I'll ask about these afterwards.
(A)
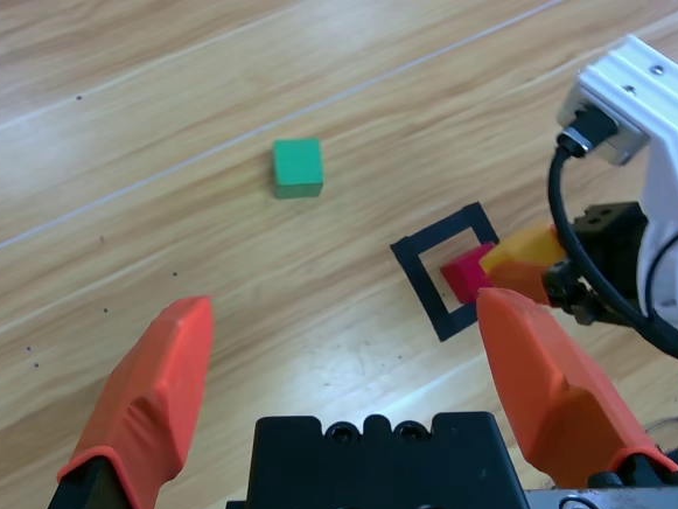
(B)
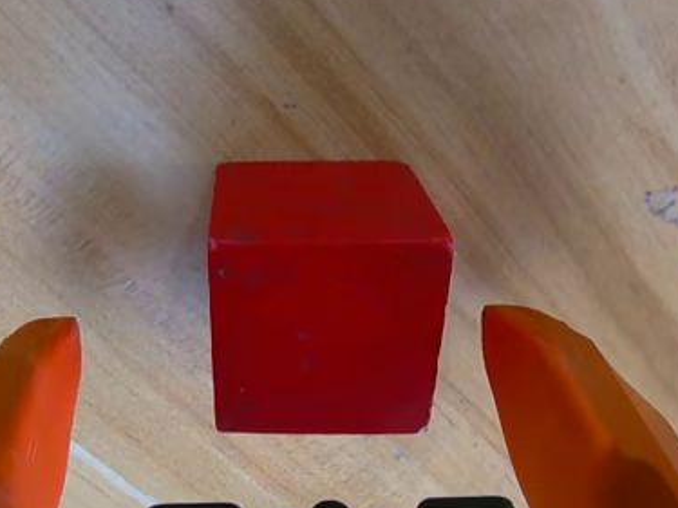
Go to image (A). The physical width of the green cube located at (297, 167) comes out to 0.043 m.
